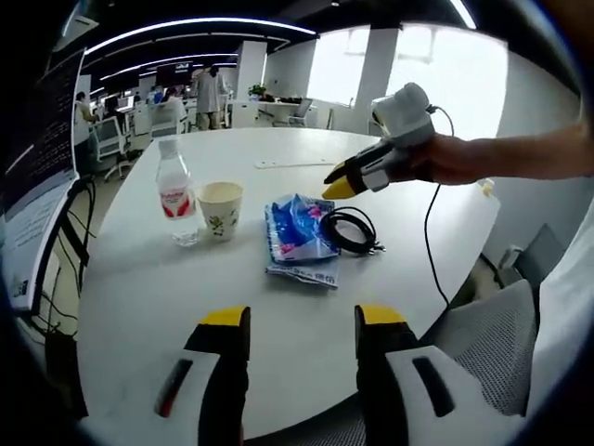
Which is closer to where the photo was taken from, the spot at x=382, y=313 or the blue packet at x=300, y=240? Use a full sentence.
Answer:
Comparing how far the spot at x=382, y=313 and the blue packet at x=300, y=240 are from the camera, the nearer is the spot at x=382, y=313.
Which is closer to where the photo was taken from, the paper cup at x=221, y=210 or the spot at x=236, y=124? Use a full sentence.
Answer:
Comparing how far the paper cup at x=221, y=210 and the spot at x=236, y=124 are from the camera, the nearer is the paper cup at x=221, y=210.
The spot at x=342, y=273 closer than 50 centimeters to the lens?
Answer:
Yes
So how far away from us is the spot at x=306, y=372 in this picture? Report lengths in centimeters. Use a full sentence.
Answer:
From the viewpoint of this photo, the spot at x=306, y=372 is 17.2 centimeters away.
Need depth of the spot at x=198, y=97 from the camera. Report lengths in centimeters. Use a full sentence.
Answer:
Seen from the camera, the spot at x=198, y=97 lies at a depth of 201.2 centimeters.
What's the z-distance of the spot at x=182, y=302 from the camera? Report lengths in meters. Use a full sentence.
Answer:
In camera coordinates, the spot at x=182, y=302 has a depth of 0.209 meters.
